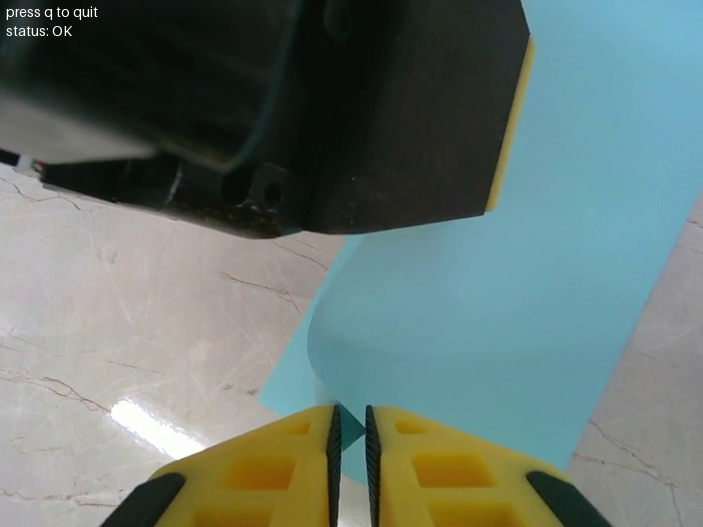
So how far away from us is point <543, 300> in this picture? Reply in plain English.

Point <543, 300> appears at a camera distance of 5.7 in.

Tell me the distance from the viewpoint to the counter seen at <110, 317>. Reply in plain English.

Looking through the camera, the counter seen at <110, 317> is about 6.4 in away.

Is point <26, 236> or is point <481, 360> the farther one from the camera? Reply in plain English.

When point <26, 236> and point <481, 360> are compared by camera distance, the farther is point <26, 236>.

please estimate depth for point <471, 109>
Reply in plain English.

The camera sees point <471, 109> at a depth of 2.9 in.

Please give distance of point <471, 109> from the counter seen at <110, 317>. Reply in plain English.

From point <471, 109> to the counter seen at <110, 317> it is 5.9 in.

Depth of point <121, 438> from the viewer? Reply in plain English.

The estimated depth of point <121, 438> from the camera is 6.0 in.

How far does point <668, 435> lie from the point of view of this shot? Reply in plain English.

In camera coordinates, point <668, 435> has a depth of 5.2 in.

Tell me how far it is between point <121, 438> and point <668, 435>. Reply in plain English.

Straight-line distance, point <121, 438> to point <668, 435>: 7.1 in.

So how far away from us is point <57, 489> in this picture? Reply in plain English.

Measured from the camera, point <57, 489> is 6.0 in away.

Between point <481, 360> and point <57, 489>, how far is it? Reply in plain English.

A straight line from point <57, 489> to point <481, 360> would be 6.1 in long.

